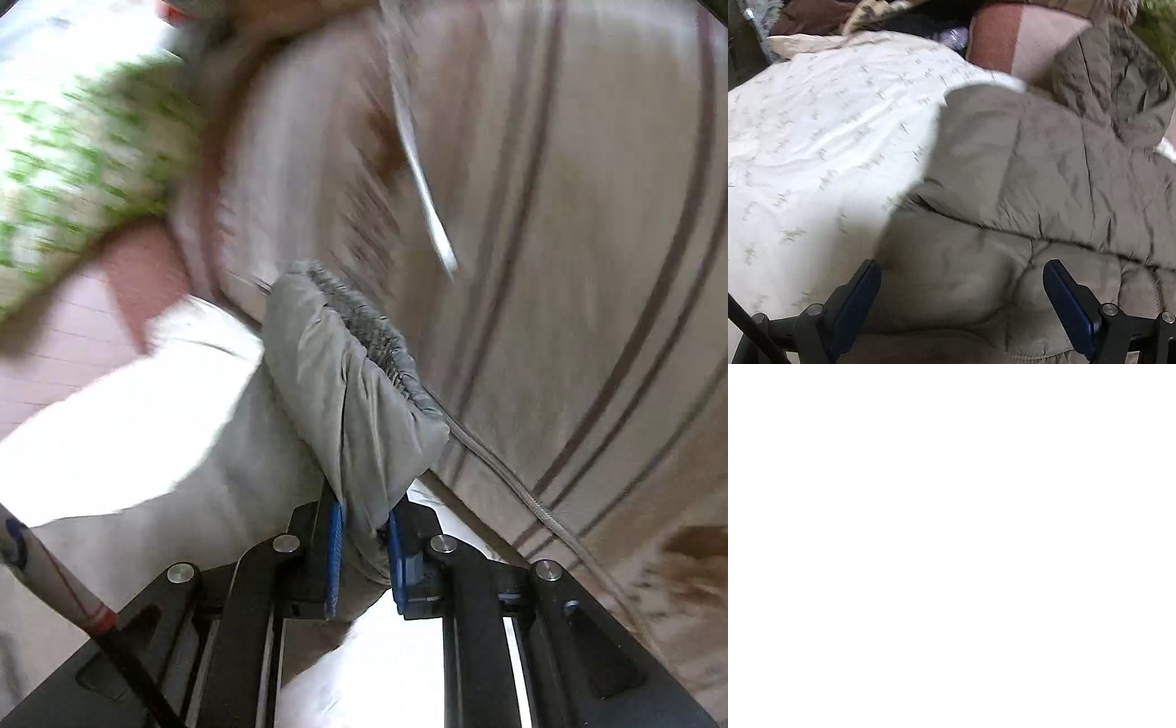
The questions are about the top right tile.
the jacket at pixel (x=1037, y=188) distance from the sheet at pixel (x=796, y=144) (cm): 28
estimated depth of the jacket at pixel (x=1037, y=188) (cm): 16
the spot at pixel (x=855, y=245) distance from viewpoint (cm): 17
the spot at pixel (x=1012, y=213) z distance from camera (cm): 15
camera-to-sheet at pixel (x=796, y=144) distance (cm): 24
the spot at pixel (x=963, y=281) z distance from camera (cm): 13
